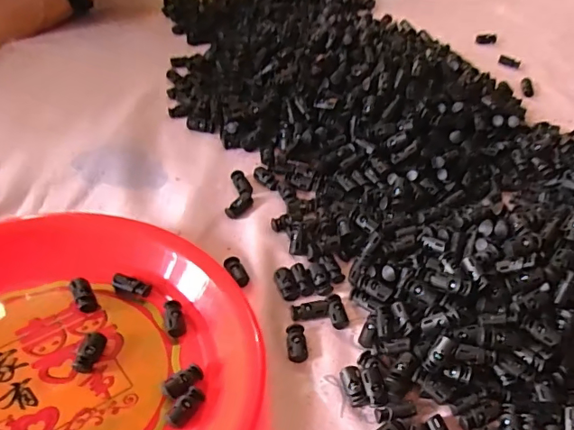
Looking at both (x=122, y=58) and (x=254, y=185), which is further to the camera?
(x=122, y=58)

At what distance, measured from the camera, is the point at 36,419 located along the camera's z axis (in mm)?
311

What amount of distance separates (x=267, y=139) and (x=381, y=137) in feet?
0.361

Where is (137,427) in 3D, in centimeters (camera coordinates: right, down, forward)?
(-9.4, 13.6, 31.4)

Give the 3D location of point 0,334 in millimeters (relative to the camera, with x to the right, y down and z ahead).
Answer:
(-189, 82, 348)

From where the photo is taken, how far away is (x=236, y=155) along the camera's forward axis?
19.93 inches

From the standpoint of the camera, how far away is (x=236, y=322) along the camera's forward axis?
1.158 feet

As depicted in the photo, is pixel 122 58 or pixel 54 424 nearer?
pixel 54 424

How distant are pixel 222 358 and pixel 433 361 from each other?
0.145 metres

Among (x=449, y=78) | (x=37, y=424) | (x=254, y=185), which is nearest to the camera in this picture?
(x=37, y=424)

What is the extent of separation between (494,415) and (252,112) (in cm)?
35.8

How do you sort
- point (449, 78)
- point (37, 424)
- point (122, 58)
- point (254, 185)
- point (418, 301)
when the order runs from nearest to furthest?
point (37, 424)
point (418, 301)
point (254, 185)
point (449, 78)
point (122, 58)

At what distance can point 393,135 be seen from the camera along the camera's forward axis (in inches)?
18.74

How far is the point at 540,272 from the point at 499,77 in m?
0.332

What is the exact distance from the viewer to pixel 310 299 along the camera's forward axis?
1.261 feet

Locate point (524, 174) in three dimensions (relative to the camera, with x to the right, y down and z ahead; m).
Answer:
(0.231, -0.039, 0.476)

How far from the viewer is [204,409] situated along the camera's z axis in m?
0.324

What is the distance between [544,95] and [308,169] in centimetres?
31.6

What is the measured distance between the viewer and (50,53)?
62.5cm

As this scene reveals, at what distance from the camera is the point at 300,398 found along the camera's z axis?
12.83 inches

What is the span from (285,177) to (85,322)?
0.213m

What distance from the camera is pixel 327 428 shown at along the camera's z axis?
315mm

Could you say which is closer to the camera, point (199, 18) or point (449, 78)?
point (449, 78)
